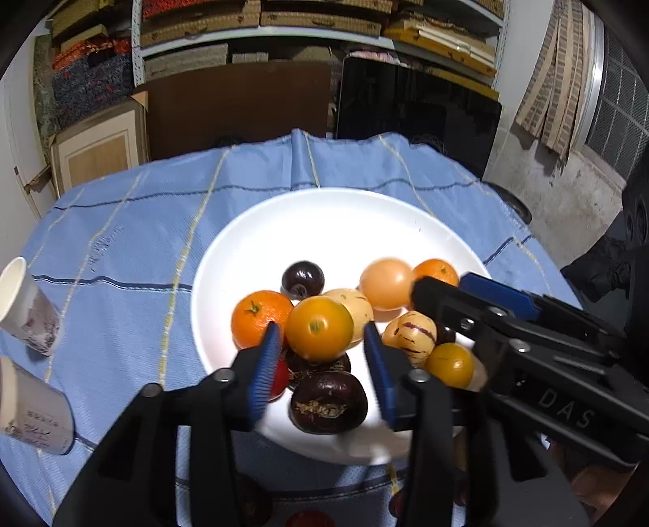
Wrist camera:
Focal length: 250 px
The blue cloth near [122, 243] lies at roughly 234mm from the camera.
The range from the camera to the yellow tomato near [319, 328] is 117mm.
Relative to the camera, the dark purple fruit near [329, 401] is deeper than the spot at [248, 391] by 46mm.
The white plate near [308, 227] appears at a camera distance of 254mm.
Between the spot at [177, 134] and the spot at [248, 369], the nearer to the camera turns out to be the spot at [248, 369].
